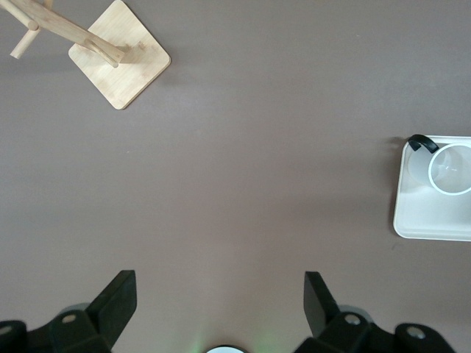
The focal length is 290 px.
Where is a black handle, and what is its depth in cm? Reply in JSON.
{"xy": [416, 141], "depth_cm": 54.5}
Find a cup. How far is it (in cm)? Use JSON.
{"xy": [442, 168], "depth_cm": 59.2}
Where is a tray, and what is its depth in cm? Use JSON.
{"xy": [427, 213], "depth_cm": 61.1}
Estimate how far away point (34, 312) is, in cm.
73.0
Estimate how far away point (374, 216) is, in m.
0.62
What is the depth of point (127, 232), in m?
0.67
